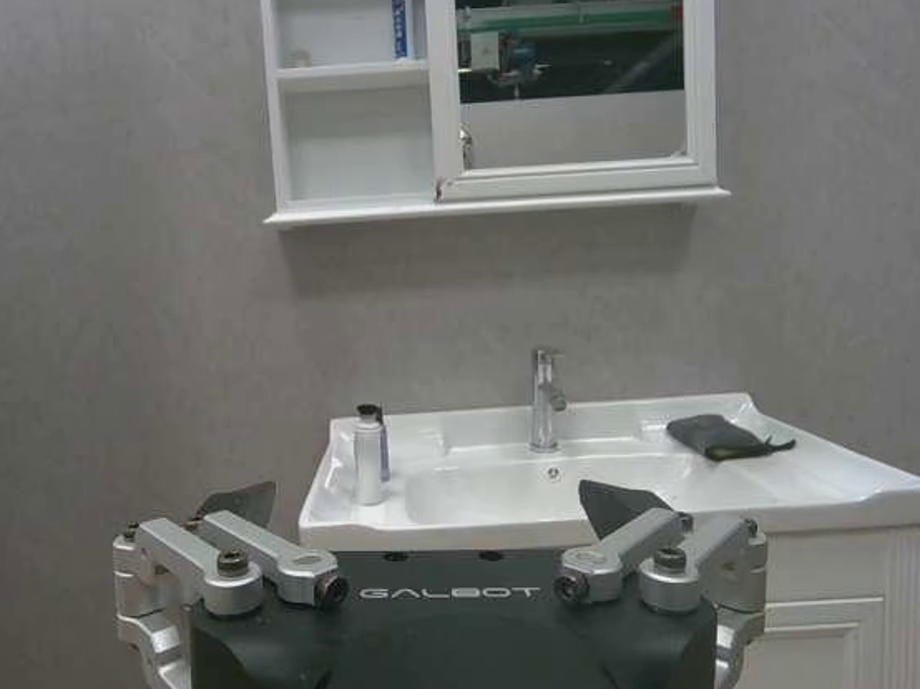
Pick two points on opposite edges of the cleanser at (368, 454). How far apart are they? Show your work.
Actual span ≈ 14.7 cm
Opposite edges: (368, 405), (368, 505)
Span in the image = 505 − 405 = 100 px
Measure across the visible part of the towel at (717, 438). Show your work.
Actual span ≈ 16.2 cm
Opposite edges: (669, 422), (765, 454)
Span in the image = √((765 − 669)² + (454 − 422)²) = 101 px
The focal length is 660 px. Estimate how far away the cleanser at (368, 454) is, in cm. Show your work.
Distance from the camera = focal length × actual span / span in the image = 660 × 14.7 / 100 = 97.0 cm
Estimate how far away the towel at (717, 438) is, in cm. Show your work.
Distance from the camera = focal length × actual span / span in the image = 660 × 16.2 / 101 = 105.9 cm
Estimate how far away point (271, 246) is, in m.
1.192
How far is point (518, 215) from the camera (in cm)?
118.5
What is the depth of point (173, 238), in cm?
118.9
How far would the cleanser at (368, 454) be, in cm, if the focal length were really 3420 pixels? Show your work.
Distance from the camera = focal length × actual span / span in the image = 3420 × 14.7 / 100 = 502.7 cm
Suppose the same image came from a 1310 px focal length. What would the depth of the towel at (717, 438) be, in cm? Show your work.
Distance from the camera = focal length × actual span / span in the image = 1310 × 16.2 / 101 = 210.1 cm
